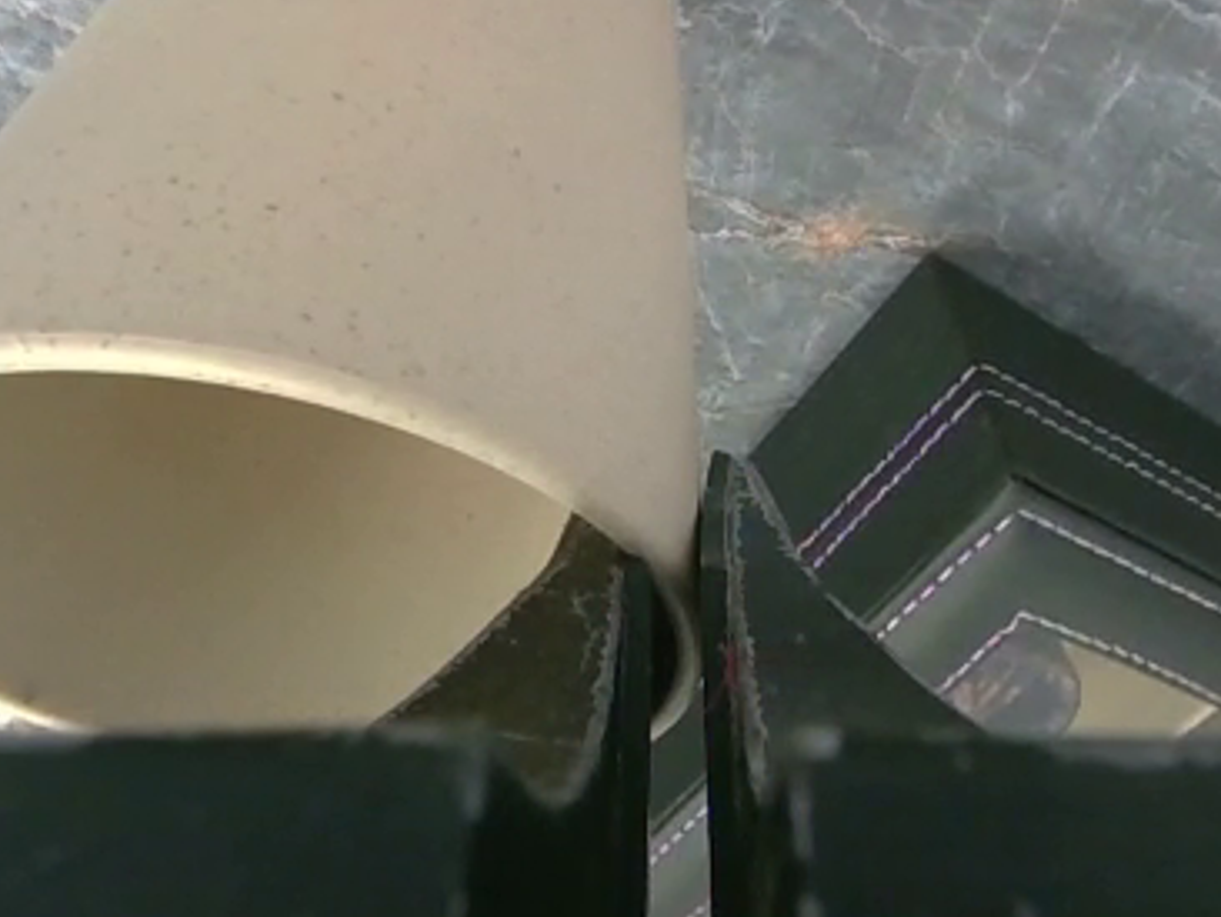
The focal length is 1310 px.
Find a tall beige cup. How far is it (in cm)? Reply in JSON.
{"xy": [161, 315], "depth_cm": 9.3}
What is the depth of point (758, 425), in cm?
32.6
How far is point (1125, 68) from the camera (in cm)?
28.0
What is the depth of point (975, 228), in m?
0.299
